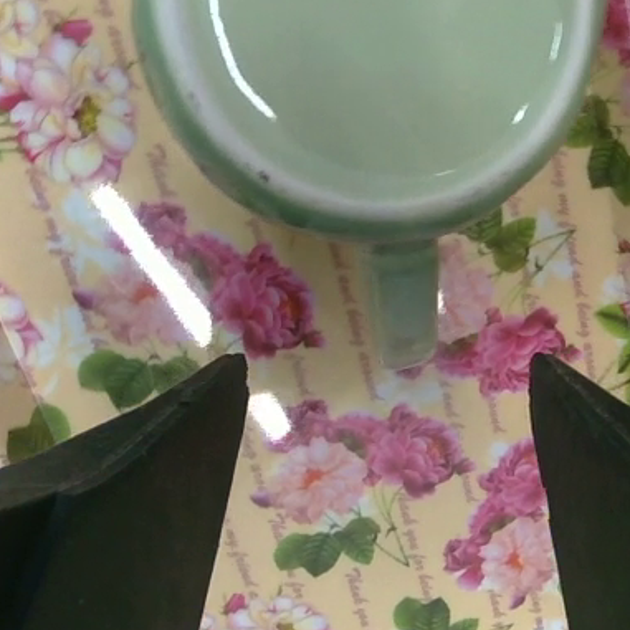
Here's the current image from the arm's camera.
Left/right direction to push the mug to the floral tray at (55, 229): left.
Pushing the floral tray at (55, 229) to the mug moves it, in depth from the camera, closer
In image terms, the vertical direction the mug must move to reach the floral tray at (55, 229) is down.
